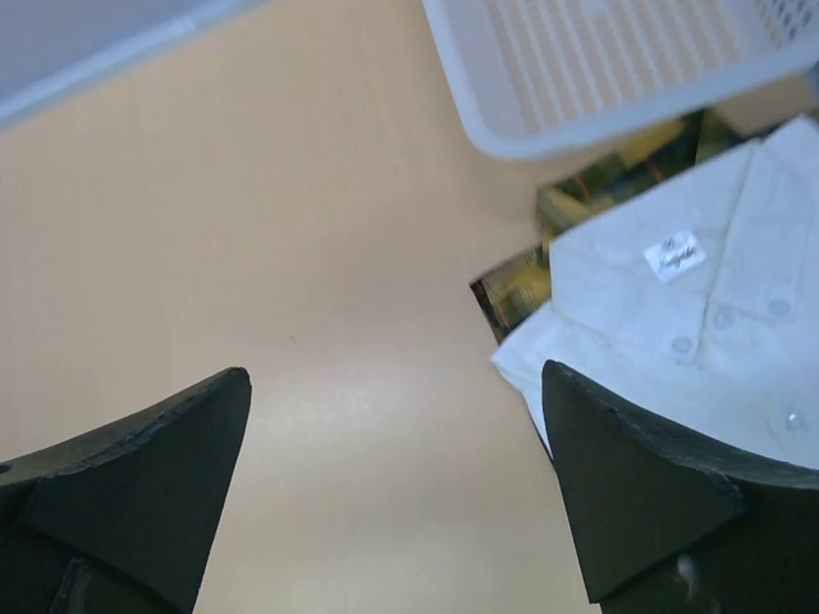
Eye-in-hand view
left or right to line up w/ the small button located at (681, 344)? Right.
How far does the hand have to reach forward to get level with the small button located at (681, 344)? Around 11.5 centimetres.
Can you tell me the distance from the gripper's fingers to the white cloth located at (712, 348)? Around 27.1 centimetres.
